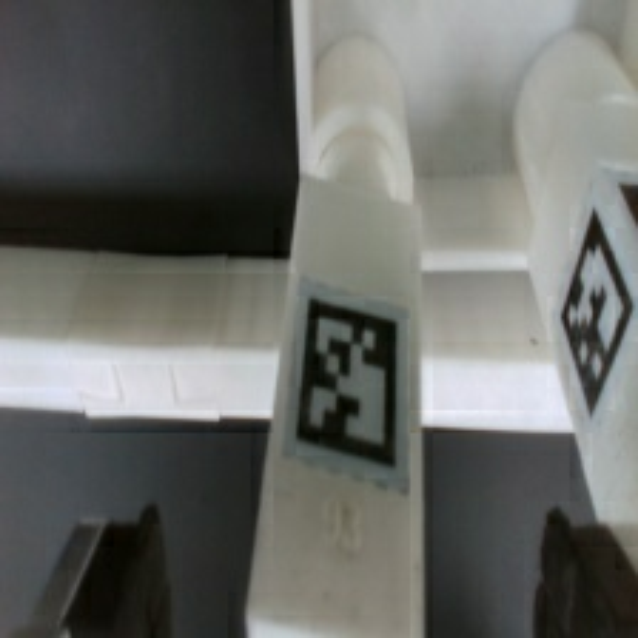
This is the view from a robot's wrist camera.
Query: Distance of pixel (220, 314) from the lens in centimeters?
Result: 16.3 cm
Query: between pixel (195, 226) and pixel (536, 180) which is further from camera
Result: pixel (195, 226)
Query: What depth does the camera see pixel (98, 217) at in centimeters?
Result: 17.3 cm
Query: How far off is pixel (442, 46) from whoever took this picture in centimeters?
Result: 14.3 cm
